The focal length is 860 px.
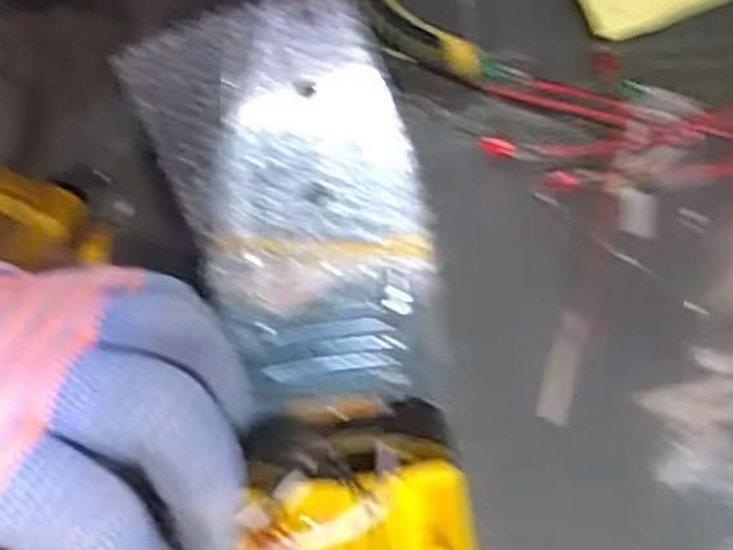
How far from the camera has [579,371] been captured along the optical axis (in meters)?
0.273

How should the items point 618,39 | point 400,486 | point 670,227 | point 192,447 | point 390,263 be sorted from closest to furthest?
point 192,447 < point 400,486 < point 390,263 < point 670,227 < point 618,39

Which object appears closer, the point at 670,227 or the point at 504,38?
the point at 670,227

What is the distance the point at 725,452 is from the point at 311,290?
133 mm

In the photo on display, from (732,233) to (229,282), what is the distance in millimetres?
169

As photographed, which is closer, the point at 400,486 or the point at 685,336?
the point at 400,486

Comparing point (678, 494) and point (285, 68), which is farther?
point (285, 68)

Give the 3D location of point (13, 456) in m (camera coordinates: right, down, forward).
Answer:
(-0.077, 0.039, 0.192)

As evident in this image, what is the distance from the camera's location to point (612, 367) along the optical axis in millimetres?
274

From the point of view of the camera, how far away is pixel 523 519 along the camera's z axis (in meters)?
0.260

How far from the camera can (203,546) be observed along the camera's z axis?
217 mm

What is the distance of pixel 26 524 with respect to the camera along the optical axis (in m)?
0.188

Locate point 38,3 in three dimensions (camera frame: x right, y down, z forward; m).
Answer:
(-0.557, -0.463, 1.439)

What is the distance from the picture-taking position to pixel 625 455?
264mm

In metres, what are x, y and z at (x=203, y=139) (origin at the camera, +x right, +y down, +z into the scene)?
(-0.057, -0.048, 0.299)

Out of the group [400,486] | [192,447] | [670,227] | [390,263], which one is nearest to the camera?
[192,447]

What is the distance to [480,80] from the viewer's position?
0.324 m

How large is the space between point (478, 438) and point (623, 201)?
99 millimetres

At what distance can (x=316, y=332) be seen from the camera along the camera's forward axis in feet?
0.829

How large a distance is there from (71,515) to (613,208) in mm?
200

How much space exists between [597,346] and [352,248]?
0.276 ft

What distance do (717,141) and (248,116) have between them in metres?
0.168

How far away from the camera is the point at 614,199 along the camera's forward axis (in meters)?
0.301
